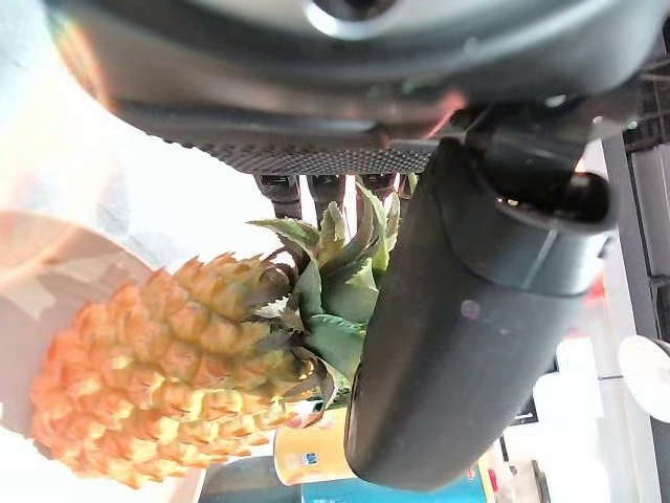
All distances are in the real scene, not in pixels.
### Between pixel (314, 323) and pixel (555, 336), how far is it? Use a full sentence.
Taking depth into account, pixel (555, 336) and pixel (314, 323) are 7.4 centimeters apart.

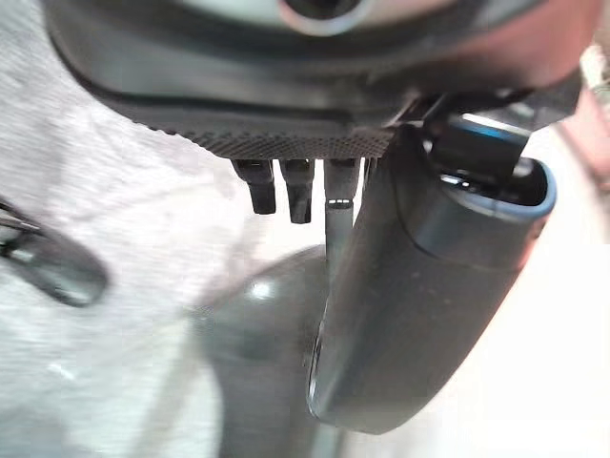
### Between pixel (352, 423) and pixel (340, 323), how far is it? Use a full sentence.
Taking depth into account, pixel (340, 323) and pixel (352, 423) are 4.2 centimeters apart.

